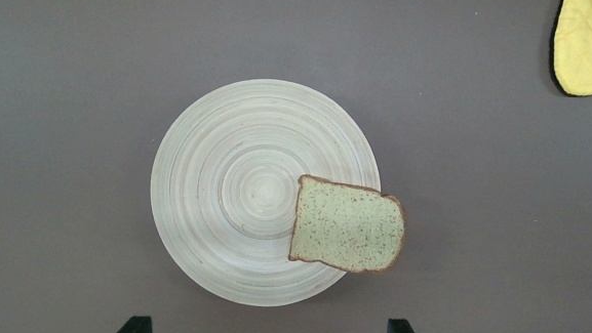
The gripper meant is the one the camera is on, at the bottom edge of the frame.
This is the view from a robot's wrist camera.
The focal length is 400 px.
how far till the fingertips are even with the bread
341 millimetres
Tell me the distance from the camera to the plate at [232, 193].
547 millimetres
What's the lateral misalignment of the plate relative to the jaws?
Left 79 millimetres
